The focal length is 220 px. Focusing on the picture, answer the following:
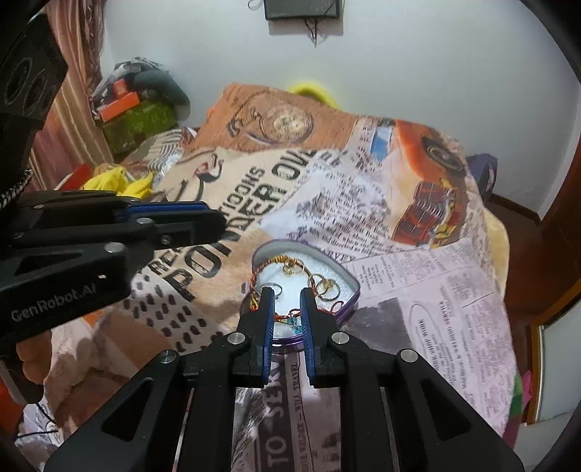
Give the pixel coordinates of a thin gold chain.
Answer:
(289,264)

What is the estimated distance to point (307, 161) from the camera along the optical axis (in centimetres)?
32.6

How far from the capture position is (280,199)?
283 millimetres

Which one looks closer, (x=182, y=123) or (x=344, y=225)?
(x=344, y=225)

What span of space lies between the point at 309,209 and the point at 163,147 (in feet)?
3.055

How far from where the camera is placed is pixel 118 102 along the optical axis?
0.923 meters

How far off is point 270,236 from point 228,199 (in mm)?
97

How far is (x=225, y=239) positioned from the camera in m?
0.235

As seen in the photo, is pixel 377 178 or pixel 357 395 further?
pixel 377 178

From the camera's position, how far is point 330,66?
95.3cm

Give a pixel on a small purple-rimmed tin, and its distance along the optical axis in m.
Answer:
[351, 281], 0.179 m

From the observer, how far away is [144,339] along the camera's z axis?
0.156 meters

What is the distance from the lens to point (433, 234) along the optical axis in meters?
0.264

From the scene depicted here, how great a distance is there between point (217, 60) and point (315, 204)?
1.446 meters

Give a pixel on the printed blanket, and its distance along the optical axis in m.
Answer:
(400, 236), 0.258 m

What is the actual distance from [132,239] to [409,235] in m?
0.292

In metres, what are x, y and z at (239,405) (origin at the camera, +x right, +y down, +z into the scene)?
(-0.034, 0.130, 0.138)

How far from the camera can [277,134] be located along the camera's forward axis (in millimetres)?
484

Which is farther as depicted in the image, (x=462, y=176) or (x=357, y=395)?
(x=462, y=176)

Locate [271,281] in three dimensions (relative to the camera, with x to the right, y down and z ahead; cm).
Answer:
(-1.0, 3.6, 19.5)

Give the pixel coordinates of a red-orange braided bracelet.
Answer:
[286,318]
